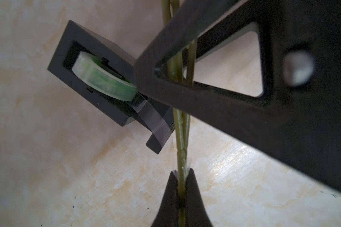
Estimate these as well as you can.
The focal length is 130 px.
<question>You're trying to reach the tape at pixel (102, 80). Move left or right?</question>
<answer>For the tape at pixel (102, 80), it's left.</answer>
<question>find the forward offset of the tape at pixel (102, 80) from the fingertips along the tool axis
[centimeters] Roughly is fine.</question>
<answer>3 centimeters ahead.</answer>
